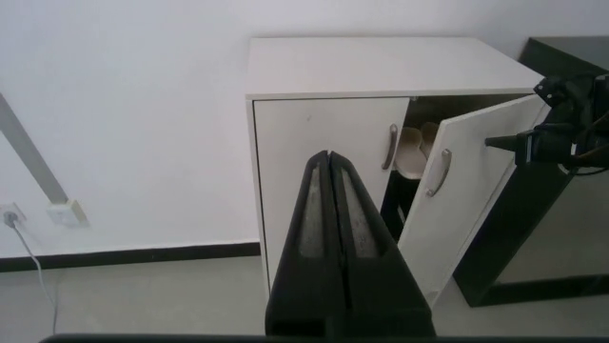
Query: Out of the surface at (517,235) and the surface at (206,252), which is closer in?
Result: The surface at (517,235) is closer to the camera.
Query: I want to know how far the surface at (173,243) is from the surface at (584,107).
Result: Roughly 45.0 inches.
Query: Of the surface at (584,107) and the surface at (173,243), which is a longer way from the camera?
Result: It's the surface at (173,243).
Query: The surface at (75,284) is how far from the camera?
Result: 42.1 inches, roughly.
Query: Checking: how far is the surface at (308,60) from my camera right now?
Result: Somewhere near 23.9 inches.
